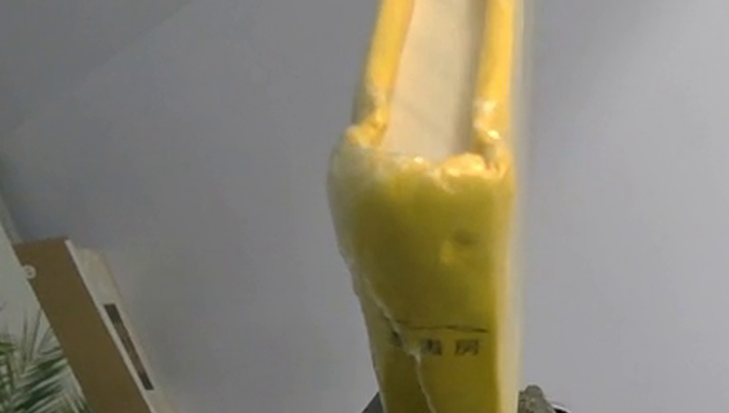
How far away from the viewer does the spot at pixel (69, 120) sit? 91 cm
Compare the depth of the spot at pixel (254, 44) and the spot at pixel (547, 324); which is closer to the camera? the spot at pixel (547, 324)
Tell me the distance between the spot at pixel (547, 324) and the spot at pixel (254, 44). 39 cm
How far does the spot at pixel (19, 33) lie from the point of view of this shot? 81 cm
From this vantage point, how far off is the spot at pixel (147, 208)? 86 cm
Depth of the spot at pixel (474, 263) from the viewer? 7 cm
